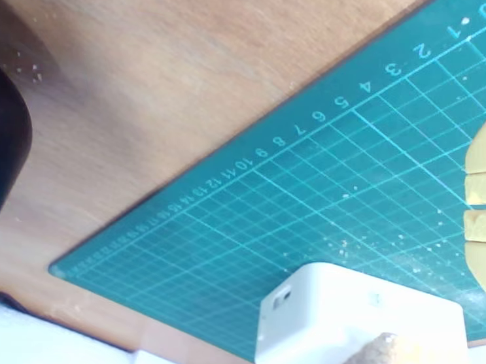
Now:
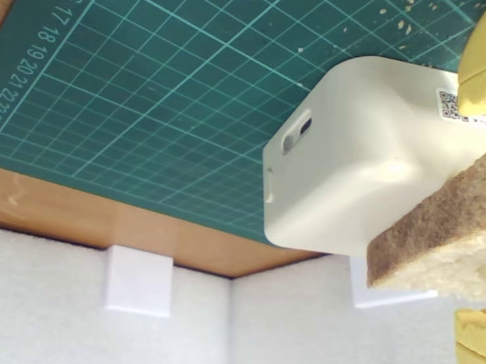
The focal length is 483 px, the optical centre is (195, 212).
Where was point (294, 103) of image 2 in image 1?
[282, 278]
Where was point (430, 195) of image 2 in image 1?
[354, 353]
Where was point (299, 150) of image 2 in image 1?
[282, 310]
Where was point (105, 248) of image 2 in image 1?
[133, 351]
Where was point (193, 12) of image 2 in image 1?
[225, 230]
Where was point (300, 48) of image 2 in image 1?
[285, 253]
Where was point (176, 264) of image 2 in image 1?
out of view
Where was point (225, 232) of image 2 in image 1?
[229, 352]
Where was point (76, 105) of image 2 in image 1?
[145, 261]
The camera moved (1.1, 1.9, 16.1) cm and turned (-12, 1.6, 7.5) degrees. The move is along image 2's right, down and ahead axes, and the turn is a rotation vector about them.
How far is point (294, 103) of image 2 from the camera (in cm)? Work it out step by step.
In image 1: (282, 278)
Lens distortion: small
Without the rotation = (282, 278) rotated by (12, -1.6, -7.5) degrees = (269, 166)
Disparity in y = 166 - 103 = 63 px
Pixels from centre = 166 - 212 = -46 px
Depth = (focal length * move down - pixels from centre * move ahead) / disparity = (483 * 1.9 - (-46) * 16.1) / 63 = (917.7 - (-740.6)) / 63 = 1658.3 / 63 = 26.3 cm
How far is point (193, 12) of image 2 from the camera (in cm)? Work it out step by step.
In image 1: (225, 230)
Lens distortion: small
Without the rotation = (225, 230) rotated by (12, -1.6, -7.5) degrees = (207, 125)
Disparity in y = 125 - 12 = 113 px
Pixels from centre = 125 - 212 = -87 px
Depth = (focal length * move down - pixels from centre * move ahead) / disparity = (483 * 1.9 - (-87) * 16.1) / 113 = (917.7 - (-1400.7)) / 113 = 2318.4 / 113 = 20.5 cm
